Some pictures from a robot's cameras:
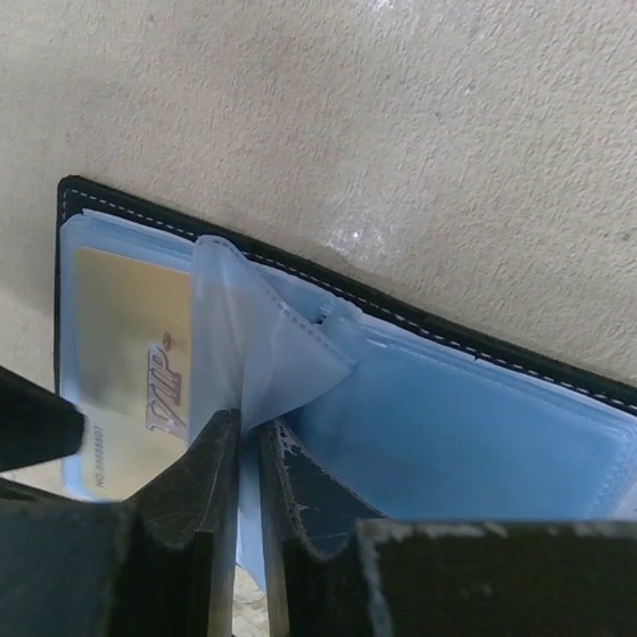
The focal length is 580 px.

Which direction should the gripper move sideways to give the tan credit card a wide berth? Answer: Right
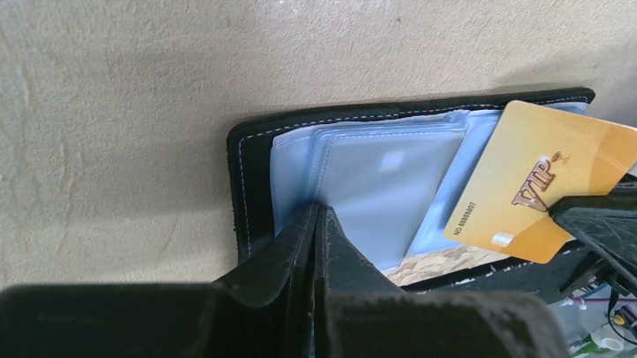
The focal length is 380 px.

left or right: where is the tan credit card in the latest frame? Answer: Right
